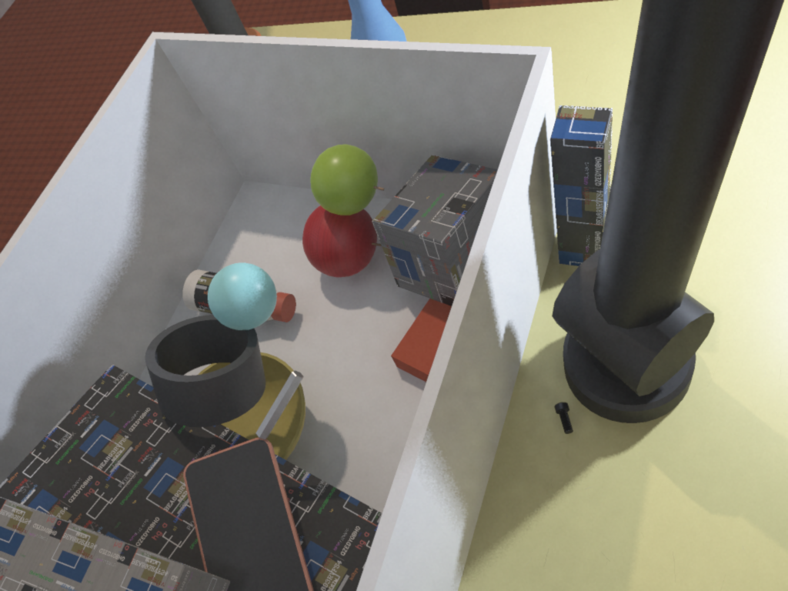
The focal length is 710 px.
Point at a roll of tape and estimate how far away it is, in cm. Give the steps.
Pixel: (212, 388)
Edge pixels: (153, 384), (261, 357)
Apparent span = sqrt((261 - 153)^2 + (384 - 357)^2) = 111 px
Actual span: about 8.7 cm
Depth = focal length * actual span / apparent span = 710 * 8.7 / 111 = 55.6 cm
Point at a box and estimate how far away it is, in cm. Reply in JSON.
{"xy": [581, 179], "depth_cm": 59.9}
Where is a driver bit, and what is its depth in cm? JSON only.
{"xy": [279, 405], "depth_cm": 53.0}
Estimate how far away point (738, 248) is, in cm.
68.1
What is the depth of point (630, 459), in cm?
60.3
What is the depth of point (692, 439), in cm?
60.0
